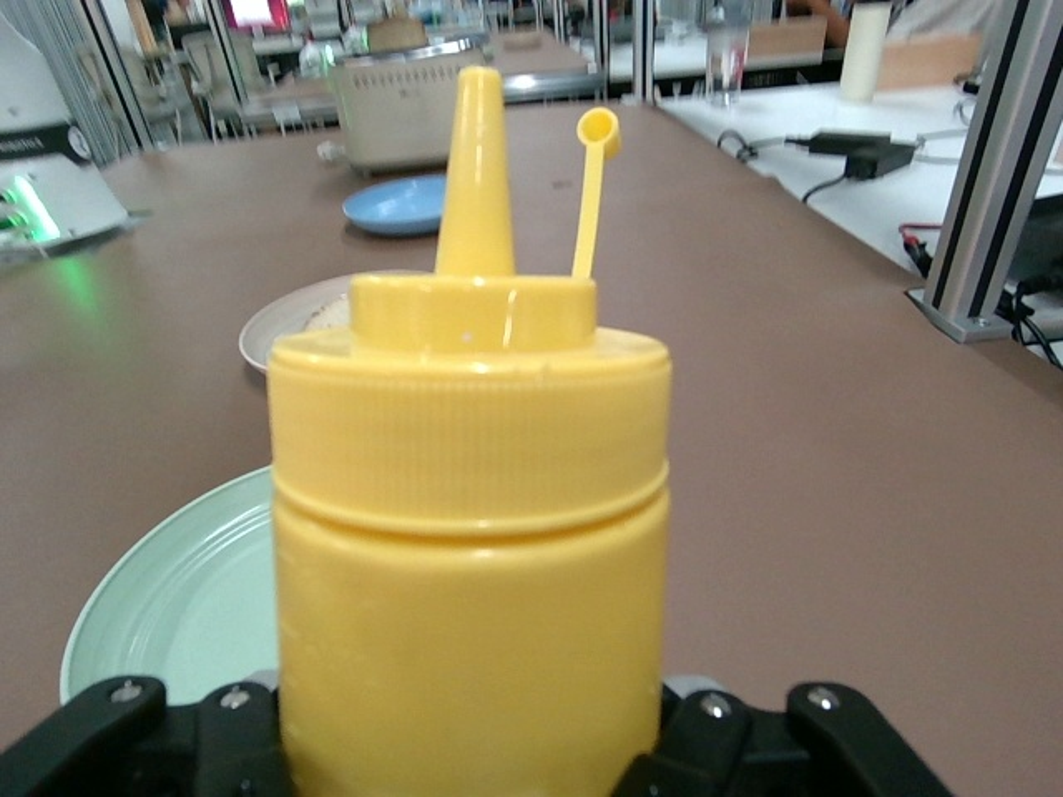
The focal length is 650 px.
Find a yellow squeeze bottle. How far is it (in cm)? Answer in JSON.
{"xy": [472, 497], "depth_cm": 7.6}
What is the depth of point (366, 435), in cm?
7.6
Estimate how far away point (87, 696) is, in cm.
9.9
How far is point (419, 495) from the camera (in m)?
0.076
